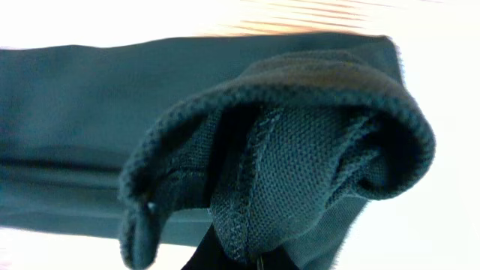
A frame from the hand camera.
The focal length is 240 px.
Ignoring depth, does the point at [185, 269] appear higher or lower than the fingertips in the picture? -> In the picture, the point at [185, 269] appears lower than the fingertips.
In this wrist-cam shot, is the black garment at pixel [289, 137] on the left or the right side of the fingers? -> Going by the photo, right.
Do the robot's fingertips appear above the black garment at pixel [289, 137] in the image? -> No.
